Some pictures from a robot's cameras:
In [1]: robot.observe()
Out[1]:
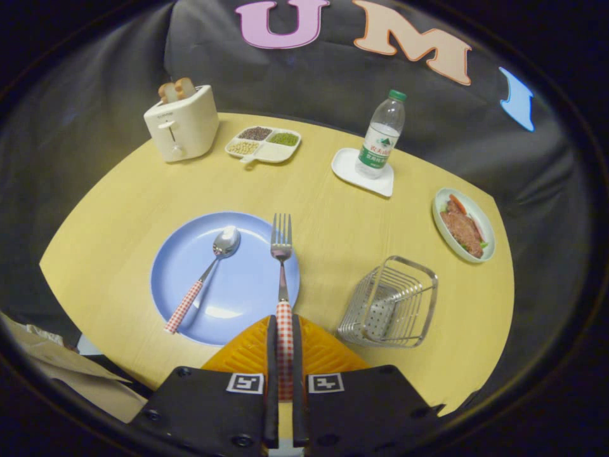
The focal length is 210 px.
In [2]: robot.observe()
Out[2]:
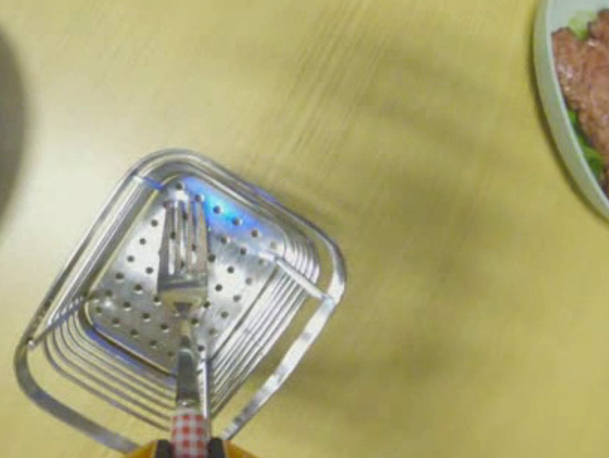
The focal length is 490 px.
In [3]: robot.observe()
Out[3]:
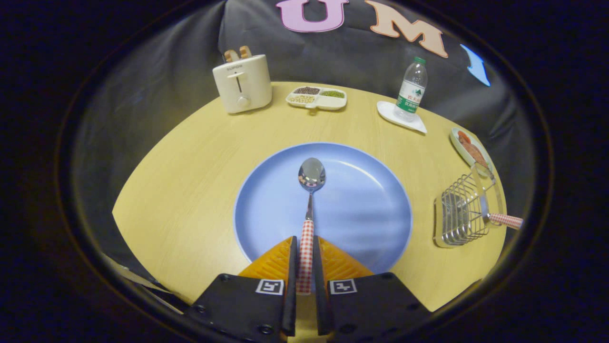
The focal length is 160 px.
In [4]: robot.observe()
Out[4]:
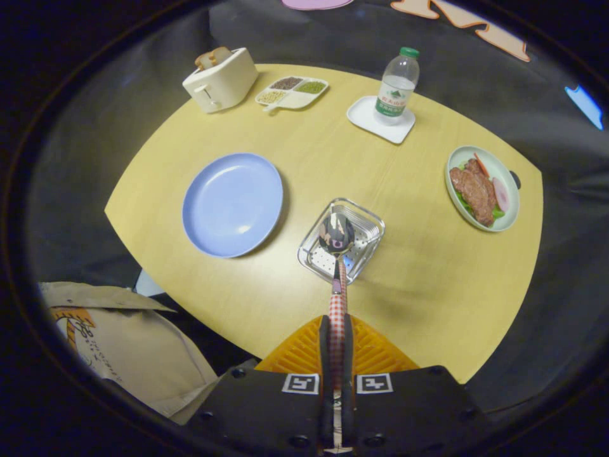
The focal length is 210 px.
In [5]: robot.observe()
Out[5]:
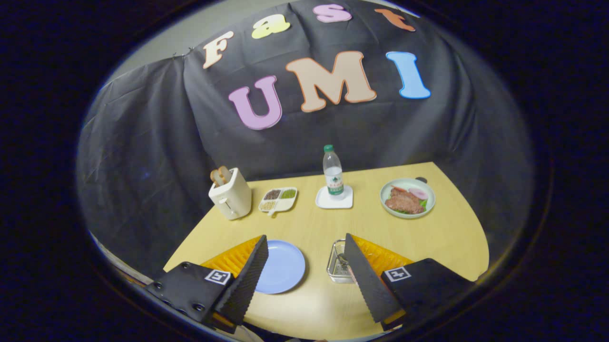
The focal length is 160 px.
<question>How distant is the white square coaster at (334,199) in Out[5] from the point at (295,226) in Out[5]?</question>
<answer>My estimate is 179 millimeters.</answer>
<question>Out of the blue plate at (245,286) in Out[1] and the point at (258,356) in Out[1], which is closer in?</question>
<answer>The point at (258,356) in Out[1] is the nearer one.</answer>
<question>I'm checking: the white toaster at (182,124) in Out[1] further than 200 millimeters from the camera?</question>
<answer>Yes</answer>
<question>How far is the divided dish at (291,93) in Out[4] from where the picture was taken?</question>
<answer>413 millimeters from the camera.</answer>
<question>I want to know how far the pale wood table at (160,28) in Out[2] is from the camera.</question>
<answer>About 236 millimeters from the camera.</answer>
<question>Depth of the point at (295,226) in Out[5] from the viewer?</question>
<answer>Looks like 501 millimeters.</answer>
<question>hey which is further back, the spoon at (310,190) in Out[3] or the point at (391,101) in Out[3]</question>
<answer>The point at (391,101) in Out[3] is the more distant one.</answer>
